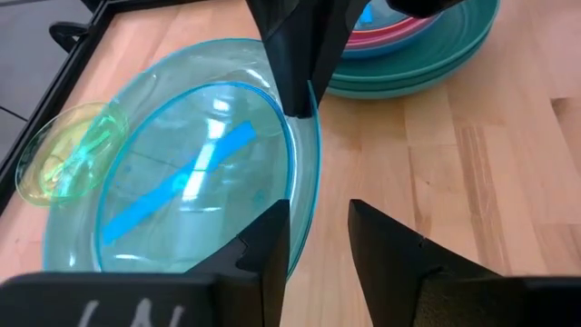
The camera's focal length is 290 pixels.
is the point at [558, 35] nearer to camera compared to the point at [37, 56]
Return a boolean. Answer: true
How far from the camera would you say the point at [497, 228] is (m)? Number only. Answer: 0.246
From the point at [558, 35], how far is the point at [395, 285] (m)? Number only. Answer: 0.405
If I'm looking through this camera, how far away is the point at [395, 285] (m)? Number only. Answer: 0.071
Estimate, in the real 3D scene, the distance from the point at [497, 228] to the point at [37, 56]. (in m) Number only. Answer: 3.043
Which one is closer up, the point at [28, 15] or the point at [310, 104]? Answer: point at [310, 104]
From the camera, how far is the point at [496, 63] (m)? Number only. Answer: 0.321
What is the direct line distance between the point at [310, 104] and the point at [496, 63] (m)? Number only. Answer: 0.308
